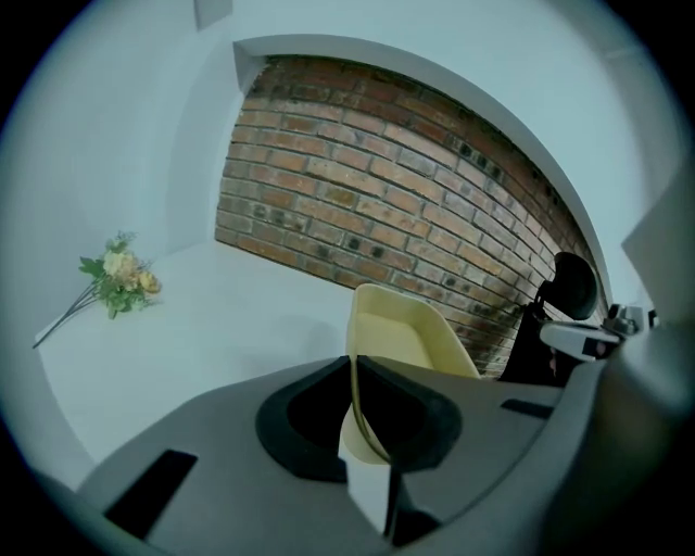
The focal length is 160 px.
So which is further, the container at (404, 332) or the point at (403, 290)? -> The point at (403, 290).
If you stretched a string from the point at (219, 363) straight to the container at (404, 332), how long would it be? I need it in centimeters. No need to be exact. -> About 27cm.
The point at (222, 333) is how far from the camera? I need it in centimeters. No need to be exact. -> About 24cm.
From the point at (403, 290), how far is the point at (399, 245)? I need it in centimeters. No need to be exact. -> About 16cm.
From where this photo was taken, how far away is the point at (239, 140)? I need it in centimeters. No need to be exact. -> About 38cm.
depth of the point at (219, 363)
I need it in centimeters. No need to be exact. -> About 19cm.
